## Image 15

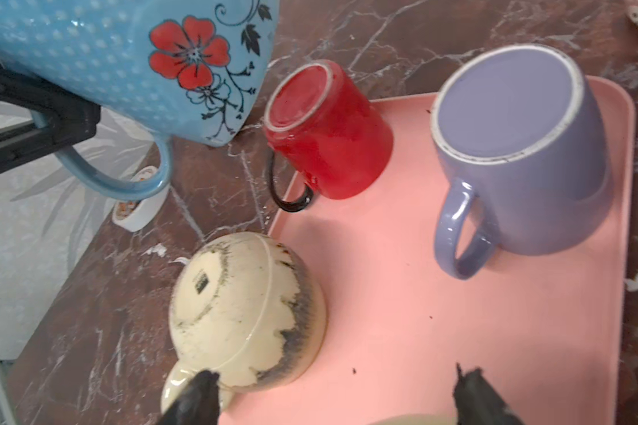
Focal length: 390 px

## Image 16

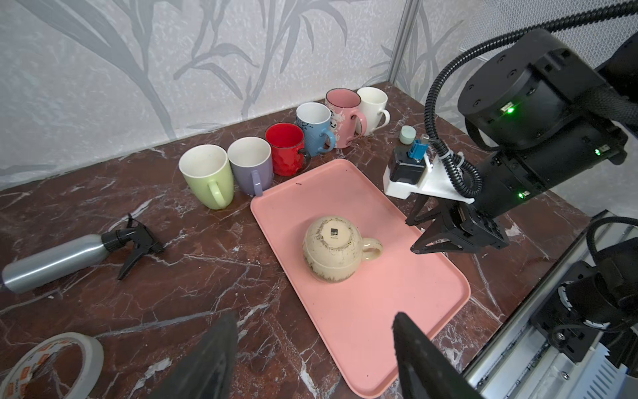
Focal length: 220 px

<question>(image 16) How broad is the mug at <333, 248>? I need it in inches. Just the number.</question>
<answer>4</answer>
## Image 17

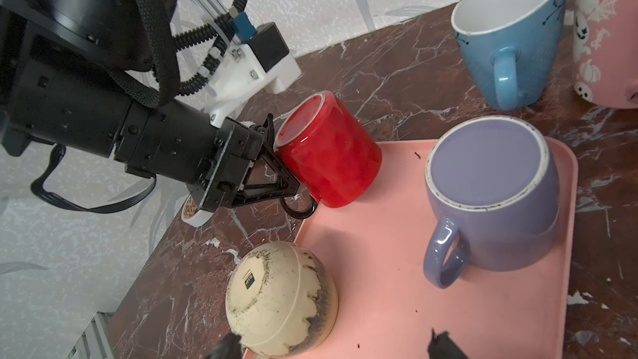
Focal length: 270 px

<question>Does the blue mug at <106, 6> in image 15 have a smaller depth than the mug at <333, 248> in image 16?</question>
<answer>yes</answer>
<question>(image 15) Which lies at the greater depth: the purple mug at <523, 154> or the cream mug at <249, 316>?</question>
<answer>cream mug</answer>
